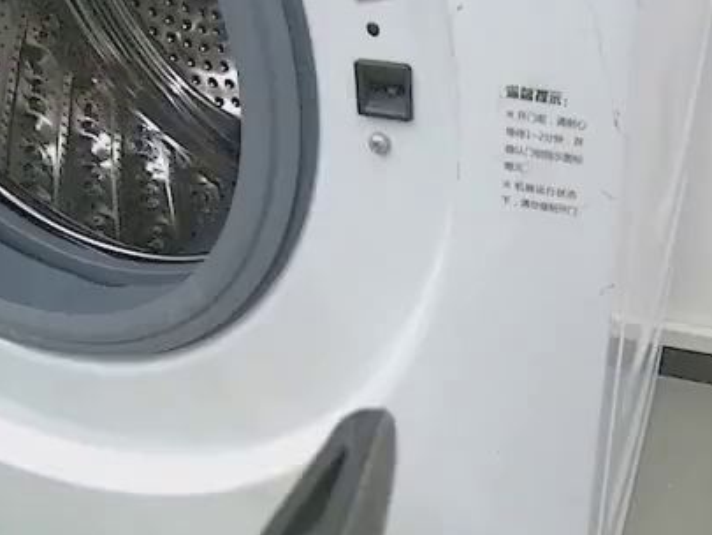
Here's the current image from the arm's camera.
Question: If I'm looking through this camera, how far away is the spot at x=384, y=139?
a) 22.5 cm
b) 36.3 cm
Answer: b

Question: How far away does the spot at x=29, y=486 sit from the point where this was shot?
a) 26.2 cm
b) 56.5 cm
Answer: b

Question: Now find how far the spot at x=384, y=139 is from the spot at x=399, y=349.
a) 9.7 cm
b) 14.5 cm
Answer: a

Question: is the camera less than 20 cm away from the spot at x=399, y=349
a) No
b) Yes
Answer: a

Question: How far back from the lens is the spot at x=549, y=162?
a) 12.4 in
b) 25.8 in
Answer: a

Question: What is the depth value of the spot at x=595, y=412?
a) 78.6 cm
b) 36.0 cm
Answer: b

